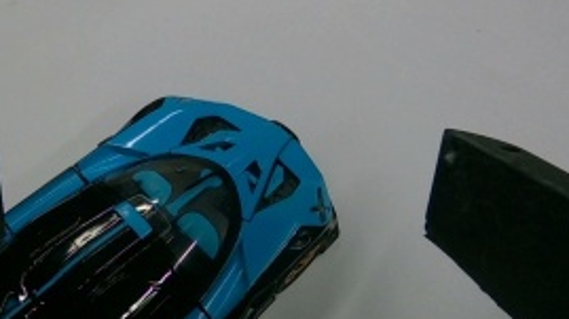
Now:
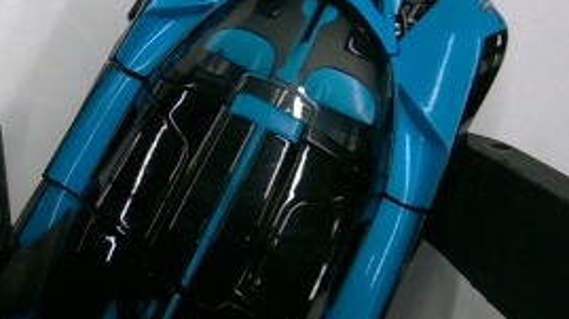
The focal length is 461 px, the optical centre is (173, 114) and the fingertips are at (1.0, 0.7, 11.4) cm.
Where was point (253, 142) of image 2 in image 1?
[115, 229]
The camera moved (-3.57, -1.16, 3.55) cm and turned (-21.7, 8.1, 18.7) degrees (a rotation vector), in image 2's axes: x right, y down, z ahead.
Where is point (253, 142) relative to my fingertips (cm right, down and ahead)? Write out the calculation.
Match in image 1: (115, 229)
Lens distortion: small
With the camera's turn undone = (115, 229) rotated by (21.7, -8.1, -18.7) degrees = (62, 78)
Disparity in x = 62 - 253 = -191 px
Pixels from centre = 62 - 173 = -111 px
Depth = (focal length * move right - pixels from centre * move ahead) / disparity = (461 * (-3.57) - (-111) * 3.55) / (-191) = (-1645.77 - (-394.05)) / (-191) = -1251.72 / (-191) = 6.6 cm
Right of the camera = (x - centre x) * depth / focal length = (253 - 173) * 6.6 / 461 = 1.1 cm
Down from the camera = (y - centre y) * depth / focal length = (142 - 114) * 6.6 / 461 = 0.4 cm
From the fingertips = (right, down, depth) - fingertips = (1.1, 0.4, 6.6) - (1.0, 0.7, 11.4) = (0.1, -0.3, -4.8) cm
Between the fingers? maybe
